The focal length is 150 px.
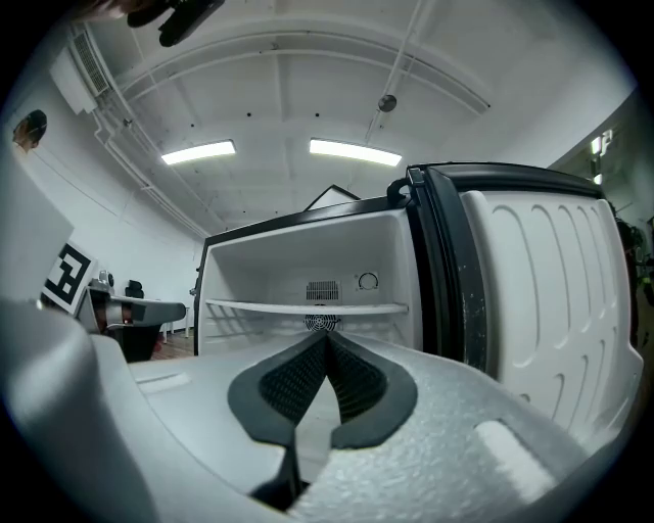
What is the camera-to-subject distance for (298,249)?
278mm

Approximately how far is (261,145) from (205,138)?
1.03m

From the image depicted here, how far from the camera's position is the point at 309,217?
0.21m

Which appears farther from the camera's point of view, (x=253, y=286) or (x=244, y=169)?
(x=244, y=169)

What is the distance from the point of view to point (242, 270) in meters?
0.36

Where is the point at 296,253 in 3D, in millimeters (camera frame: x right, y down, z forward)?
(-59, -3, 300)

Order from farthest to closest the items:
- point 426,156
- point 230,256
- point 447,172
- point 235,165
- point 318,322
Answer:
point 235,165
point 426,156
point 318,322
point 230,256
point 447,172

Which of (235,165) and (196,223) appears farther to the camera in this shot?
(196,223)

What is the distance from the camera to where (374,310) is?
0.16m

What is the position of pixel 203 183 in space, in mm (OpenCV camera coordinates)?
(-2892, -1699, 2868)

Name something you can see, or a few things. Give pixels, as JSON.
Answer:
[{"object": "ledge", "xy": [306, 308]}]

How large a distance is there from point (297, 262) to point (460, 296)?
30.5 cm

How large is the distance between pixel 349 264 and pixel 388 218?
0.624 feet

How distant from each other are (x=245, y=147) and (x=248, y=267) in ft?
9.86

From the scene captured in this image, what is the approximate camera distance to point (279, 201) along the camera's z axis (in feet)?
12.60

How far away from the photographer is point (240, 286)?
347 millimetres

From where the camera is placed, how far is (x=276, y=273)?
0.42 meters

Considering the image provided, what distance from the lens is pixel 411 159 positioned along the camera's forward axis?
7.916 feet
